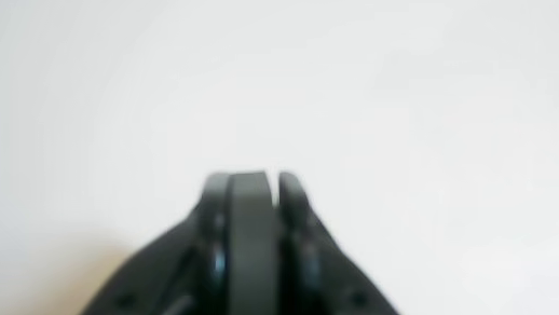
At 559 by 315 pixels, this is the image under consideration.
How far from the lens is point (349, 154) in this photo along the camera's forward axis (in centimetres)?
17.8

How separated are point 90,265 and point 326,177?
0.078 meters

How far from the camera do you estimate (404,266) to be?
16.3 cm

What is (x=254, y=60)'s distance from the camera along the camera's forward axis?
19.5 centimetres

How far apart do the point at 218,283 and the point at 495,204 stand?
101mm

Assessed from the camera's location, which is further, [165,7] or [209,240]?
[165,7]

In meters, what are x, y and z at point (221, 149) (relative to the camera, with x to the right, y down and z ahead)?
(-0.018, -0.002, 0.186)

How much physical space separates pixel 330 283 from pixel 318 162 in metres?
0.094

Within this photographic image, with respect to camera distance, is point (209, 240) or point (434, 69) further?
point (434, 69)

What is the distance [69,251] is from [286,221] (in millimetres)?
106

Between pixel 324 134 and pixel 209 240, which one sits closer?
pixel 209 240

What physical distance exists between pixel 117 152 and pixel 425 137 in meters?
0.097

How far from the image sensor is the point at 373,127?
0.590 ft

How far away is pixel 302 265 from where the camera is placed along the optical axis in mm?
90

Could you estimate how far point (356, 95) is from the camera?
185mm

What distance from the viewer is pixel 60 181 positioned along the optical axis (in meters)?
0.191

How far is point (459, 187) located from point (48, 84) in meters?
0.140

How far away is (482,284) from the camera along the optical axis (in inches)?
6.24

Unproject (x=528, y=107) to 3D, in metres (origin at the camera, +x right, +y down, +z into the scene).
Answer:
(0.070, -0.013, 0.174)

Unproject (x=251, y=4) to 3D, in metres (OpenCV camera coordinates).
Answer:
(-0.010, -0.049, 0.203)

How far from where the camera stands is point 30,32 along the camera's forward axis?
0.214m
